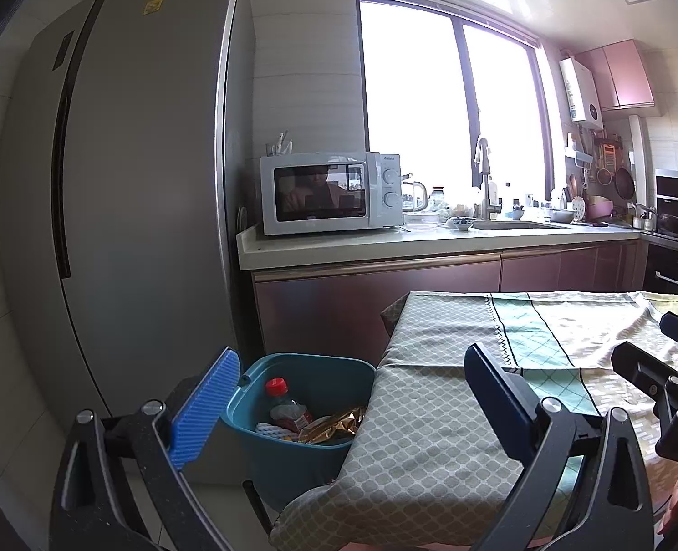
If I'm looking through this camera, how far away is the gold wrapper at [334, 424]? No need to be exact. Answer: 14 in.
Is the tall grey fridge at [134, 201] more remote from the camera than the surface at [347, 485]? Reply YES or NO. Answer: YES.
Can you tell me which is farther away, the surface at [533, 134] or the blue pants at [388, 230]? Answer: I'd need a view that shows the blue pants, and this one doesn't.
Locate a white microwave with one point. Answer: [329, 192]
